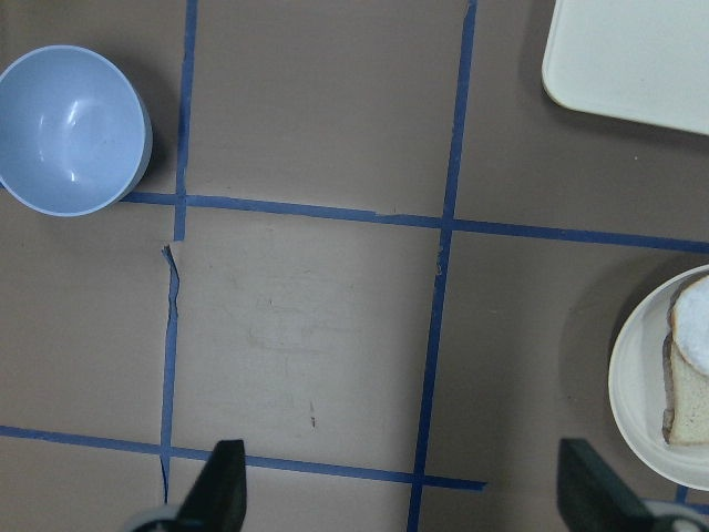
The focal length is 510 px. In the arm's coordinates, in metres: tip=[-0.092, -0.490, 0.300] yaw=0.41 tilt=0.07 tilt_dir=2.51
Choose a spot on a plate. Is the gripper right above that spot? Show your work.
Plate: pixel (636, 377)
Spot straight below the gripper: (386, 314)
Error right in the image ≈ 0.220 m
Error up in the image ≈ -0.059 m
Image right, in the arm's axes = (cos(yaw), sin(yaw)) = (cos(0.41), sin(0.41)) = (0.917, 0.399)
Image up, in the arm's axes = (-sin(yaw), cos(yaw)) = (-0.399, 0.917)
Move = error right * image right + error up * image up = 0.220 * (0.917, 0.399) + (-0.059) * (-0.399, 0.917) = (0.225, 0.034) m
New position = tip + move = (-0.092, -0.490) + (0.225, 0.034) = (0.133, -0.456) m
Length of the move = sqrt(0.225^2 + 0.034^2) = 0.228 m
Lined up (within 0.02 m)? 0.228 >= 0.02, so no
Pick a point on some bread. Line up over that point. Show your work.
Bread: pixel (685, 349)
Spot straight below the gripper: (386, 314)
Error right in the image ≈ 0.250 m
Error up in the image ≈ -0.030 m
Image right, in the arm's axes = (cos(yaw), sin(yaw)) = (cos(0.41), sin(0.41)) = (0.917, 0.399)
Image up, in the arm's axes = (-sin(yaw), cos(yaw)) = (-0.399, 0.917)
Move = error right * image right + error up * image up = 0.250 * (0.917, 0.399) + (-0.030) * (-0.399, 0.917) = (0.241, 0.072) m
New position = tip + move = (-0.092, -0.490) + (0.241, 0.072) = (0.149, -0.418) m
Length of the move = sqrt(0.241^2 + 0.072^2) = 0.252 m
Lined up before moving (within 0.02 m)? 0.252 >= 0.02, so no
